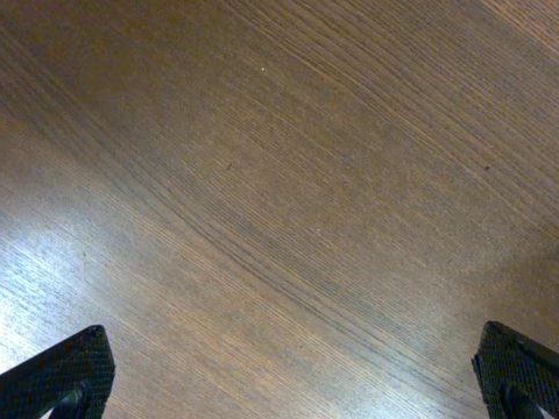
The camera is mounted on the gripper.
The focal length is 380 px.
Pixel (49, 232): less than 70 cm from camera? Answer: Yes.
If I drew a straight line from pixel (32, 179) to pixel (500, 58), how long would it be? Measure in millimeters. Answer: 389 mm.
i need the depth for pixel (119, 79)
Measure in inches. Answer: 12.2 in.
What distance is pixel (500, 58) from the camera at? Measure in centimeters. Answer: 26.6 cm.
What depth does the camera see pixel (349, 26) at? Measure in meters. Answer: 0.278 m.
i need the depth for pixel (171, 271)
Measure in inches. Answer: 12.9 in.
